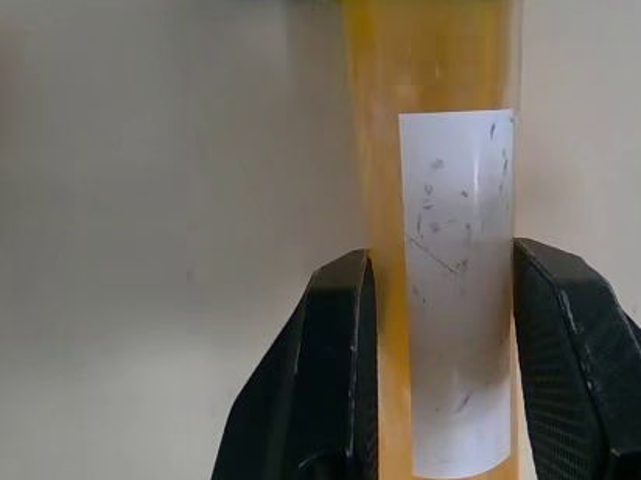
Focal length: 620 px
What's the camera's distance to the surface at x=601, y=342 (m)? around 0.067 metres
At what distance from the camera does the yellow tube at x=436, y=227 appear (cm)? around 8.6 centimetres
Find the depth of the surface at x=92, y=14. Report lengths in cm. around 11.3 centimetres
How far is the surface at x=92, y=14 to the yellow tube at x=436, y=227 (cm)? around 7.4 centimetres
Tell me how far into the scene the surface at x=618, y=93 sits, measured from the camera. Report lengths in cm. around 10.3 centimetres
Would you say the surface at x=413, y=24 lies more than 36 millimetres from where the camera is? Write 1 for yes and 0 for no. 1
